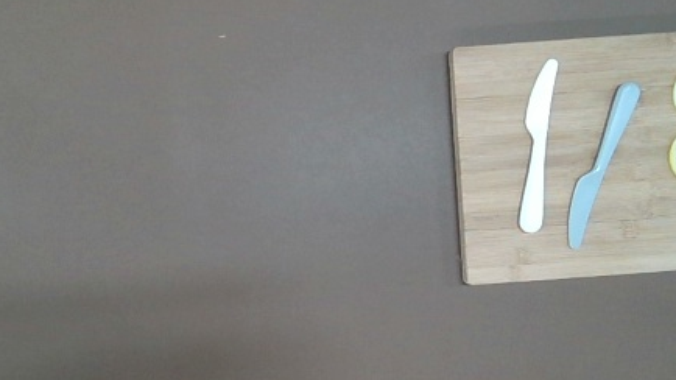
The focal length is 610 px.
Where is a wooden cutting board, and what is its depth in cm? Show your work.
Position in the image: (656, 223)
Edge pixels: (612, 38), (629, 272)
Size in the image = sqrt((629 - 612)**2 + (272 - 38)**2) = 235 px
Physical size ~ 23.6 cm
Distance from the camera = focal length * physical size / size in the image = 610 * 23.6 / 235 = 61.3 cm
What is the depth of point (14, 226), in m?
0.621
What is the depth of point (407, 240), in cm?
61.7
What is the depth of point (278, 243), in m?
0.619
